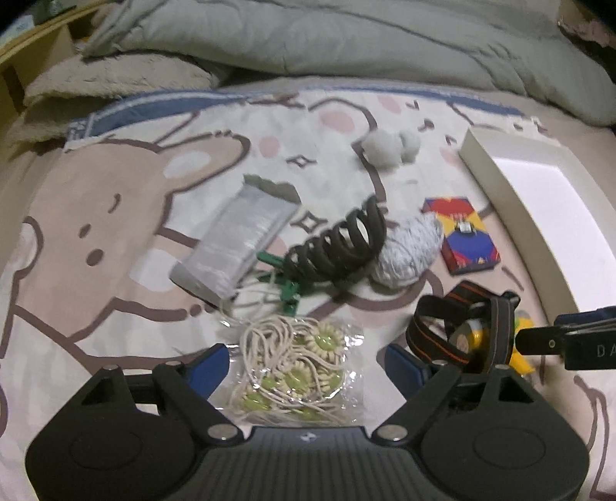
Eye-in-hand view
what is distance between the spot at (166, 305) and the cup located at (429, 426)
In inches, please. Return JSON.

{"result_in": null}

The bed located at (115, 215) is how far from the camera? In inches, please. Return JSON.

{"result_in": 11.2}

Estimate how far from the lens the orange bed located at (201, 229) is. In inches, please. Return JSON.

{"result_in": null}

Distance of the spot at (549, 282) from camera < 4 inches? Return JSON.

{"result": false}

